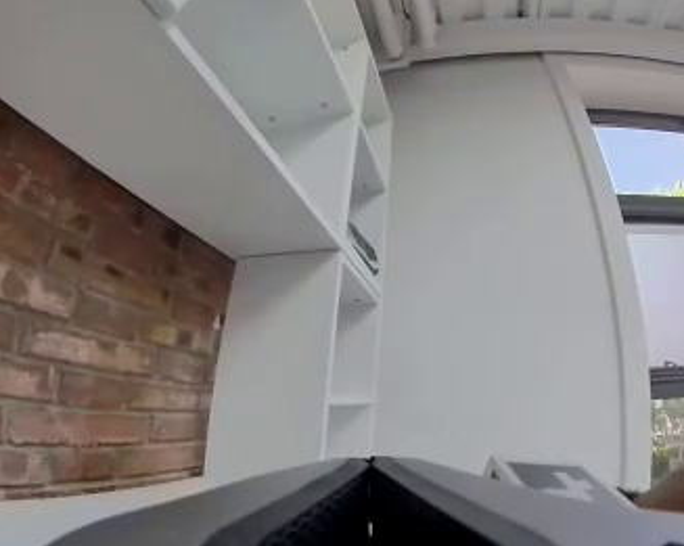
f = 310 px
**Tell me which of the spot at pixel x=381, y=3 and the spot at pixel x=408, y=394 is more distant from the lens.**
The spot at pixel x=381, y=3

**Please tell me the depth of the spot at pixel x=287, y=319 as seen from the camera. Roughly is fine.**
22in

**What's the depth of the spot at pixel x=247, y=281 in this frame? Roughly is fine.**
24in

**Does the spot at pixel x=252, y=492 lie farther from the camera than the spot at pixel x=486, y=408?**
No

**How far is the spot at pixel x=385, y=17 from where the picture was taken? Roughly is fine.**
49in

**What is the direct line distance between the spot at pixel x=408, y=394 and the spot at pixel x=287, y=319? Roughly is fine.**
25in

